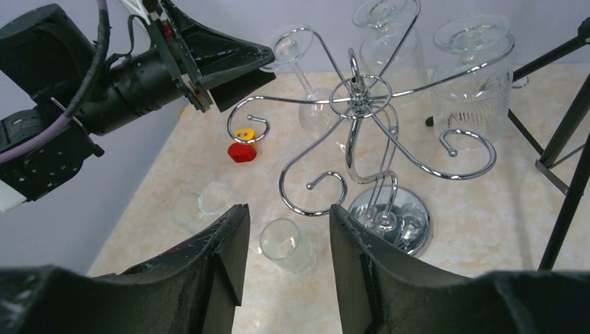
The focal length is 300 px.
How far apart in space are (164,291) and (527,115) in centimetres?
68.6

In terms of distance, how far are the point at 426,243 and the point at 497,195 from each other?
0.143 m

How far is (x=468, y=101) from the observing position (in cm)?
27.4

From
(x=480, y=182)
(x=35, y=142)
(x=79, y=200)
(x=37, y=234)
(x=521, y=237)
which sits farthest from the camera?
(x=79, y=200)

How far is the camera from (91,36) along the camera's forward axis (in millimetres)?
717

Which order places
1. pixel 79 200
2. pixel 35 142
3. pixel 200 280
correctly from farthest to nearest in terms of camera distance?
pixel 79 200 > pixel 35 142 > pixel 200 280

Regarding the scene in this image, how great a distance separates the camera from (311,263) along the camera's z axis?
51.6cm

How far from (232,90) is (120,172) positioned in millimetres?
641

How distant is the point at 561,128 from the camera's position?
40.4cm

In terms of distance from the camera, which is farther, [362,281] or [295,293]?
[295,293]

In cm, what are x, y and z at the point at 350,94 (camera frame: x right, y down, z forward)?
(5.1, -6.9, 27.9)

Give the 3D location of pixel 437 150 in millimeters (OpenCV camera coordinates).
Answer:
(273, -35, 576)

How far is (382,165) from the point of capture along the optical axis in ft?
1.848

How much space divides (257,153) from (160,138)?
15.15 inches

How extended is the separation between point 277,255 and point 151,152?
2.074 feet

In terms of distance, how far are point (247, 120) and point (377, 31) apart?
537 millimetres

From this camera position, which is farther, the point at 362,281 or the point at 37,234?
the point at 37,234

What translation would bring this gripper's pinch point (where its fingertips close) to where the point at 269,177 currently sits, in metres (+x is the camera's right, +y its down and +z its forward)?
(-0.053, -0.001, 0.526)

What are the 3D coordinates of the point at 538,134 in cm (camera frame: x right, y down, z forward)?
(43.1, -6.1, 52.6)

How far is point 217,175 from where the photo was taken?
28.91 inches

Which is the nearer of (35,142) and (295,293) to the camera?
(35,142)

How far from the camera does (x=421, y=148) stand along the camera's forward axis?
589mm

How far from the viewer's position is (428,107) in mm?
634

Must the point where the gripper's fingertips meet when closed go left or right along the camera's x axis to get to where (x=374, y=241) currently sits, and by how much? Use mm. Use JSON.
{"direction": "right", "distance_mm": 30}

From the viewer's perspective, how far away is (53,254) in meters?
0.696

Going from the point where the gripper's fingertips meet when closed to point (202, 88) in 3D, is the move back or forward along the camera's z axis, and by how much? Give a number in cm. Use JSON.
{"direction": "forward", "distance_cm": 14.1}

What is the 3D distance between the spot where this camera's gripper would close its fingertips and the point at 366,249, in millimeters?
65
